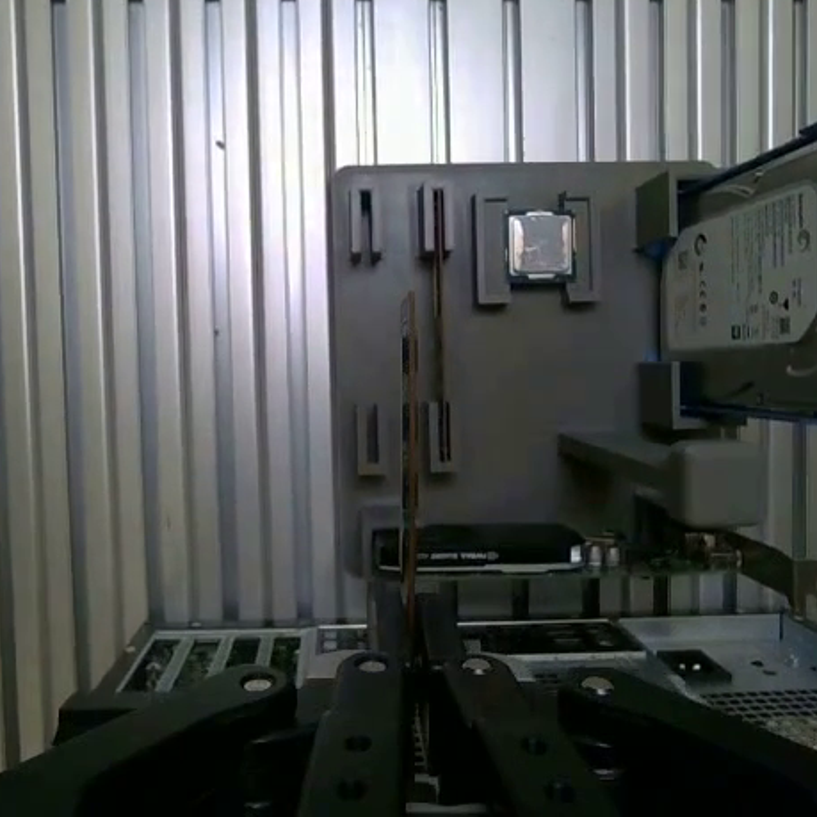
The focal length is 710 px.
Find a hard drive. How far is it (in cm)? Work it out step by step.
Position in the image: (759, 291)
Endpoints: (793, 153), (793, 413)
Size in pixels = 413 - 153 = 260 px
Real size: about 9.8 cm
Distance from the camera = focal length * real size / size in pixels = 710 * 9.8 / 260 = 26.8 cm
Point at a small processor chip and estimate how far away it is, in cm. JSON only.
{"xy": [540, 246], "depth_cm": 35.5}
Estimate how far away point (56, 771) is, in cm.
8.3
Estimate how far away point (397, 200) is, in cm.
36.2
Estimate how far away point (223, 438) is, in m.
0.370
